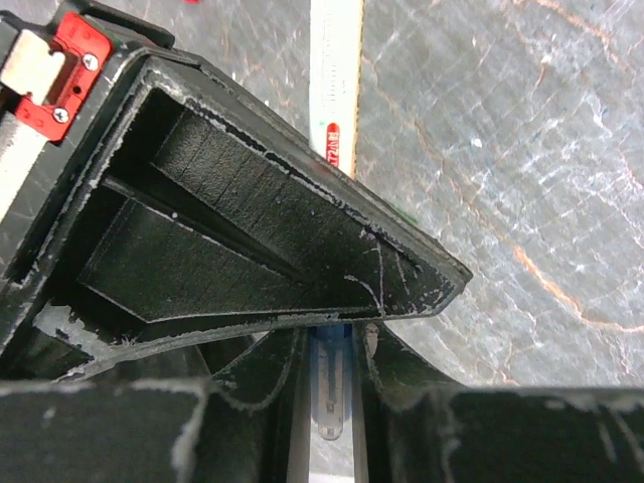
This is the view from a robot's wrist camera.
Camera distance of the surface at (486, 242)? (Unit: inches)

11.8 in

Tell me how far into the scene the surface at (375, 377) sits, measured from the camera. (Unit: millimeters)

76 mm

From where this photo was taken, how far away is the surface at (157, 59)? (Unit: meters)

0.076 m

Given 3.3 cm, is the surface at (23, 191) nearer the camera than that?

no

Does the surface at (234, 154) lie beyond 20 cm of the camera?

no

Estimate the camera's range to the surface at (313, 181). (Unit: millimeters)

93 mm

